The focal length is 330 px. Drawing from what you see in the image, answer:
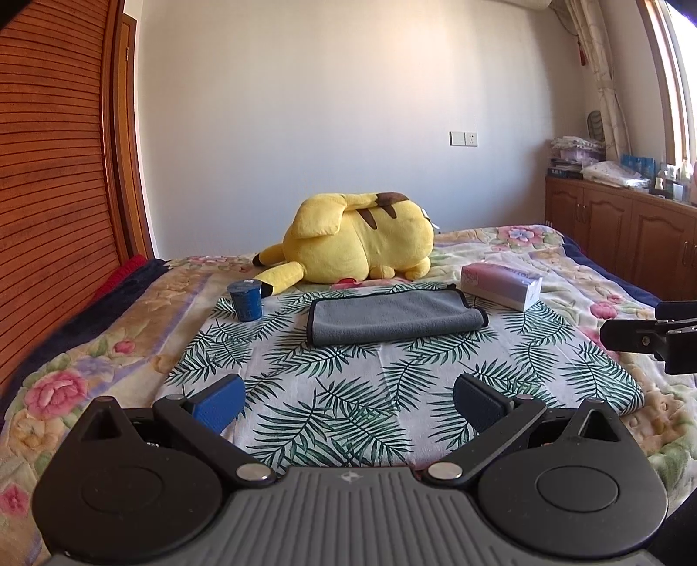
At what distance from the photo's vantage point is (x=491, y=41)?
4.383 ft

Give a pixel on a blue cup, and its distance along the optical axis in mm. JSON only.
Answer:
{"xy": [246, 301], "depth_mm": 571}

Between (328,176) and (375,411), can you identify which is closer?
(375,411)

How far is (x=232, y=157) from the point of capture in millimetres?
1587

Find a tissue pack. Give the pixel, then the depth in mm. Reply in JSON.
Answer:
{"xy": [501, 285], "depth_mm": 572}

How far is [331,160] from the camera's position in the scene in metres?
1.635

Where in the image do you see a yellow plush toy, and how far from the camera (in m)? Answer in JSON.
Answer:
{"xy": [362, 240], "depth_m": 0.780}

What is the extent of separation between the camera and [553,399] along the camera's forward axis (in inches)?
12.85

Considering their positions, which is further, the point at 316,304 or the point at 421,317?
the point at 316,304

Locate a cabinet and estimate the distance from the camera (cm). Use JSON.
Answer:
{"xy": [623, 227], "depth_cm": 108.6}

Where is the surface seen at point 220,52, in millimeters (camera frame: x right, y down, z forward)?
(-745, -1412, 1310)

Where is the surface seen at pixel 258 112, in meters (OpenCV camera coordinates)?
(-0.506, -1.029, 1.497)

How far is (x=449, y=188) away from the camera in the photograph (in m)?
1.717

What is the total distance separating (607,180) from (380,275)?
1.360 m

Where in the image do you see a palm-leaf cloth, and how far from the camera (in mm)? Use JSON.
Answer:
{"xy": [331, 405], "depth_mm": 369}

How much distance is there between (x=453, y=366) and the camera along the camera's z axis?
42.0 centimetres

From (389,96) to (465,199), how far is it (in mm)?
731

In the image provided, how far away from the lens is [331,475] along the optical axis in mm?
60

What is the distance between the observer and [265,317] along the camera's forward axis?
0.602m

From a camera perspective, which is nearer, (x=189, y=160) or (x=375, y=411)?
(x=375, y=411)

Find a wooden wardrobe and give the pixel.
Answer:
(57,174)

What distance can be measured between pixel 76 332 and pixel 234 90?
5.095 feet

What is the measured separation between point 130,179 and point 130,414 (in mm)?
1943
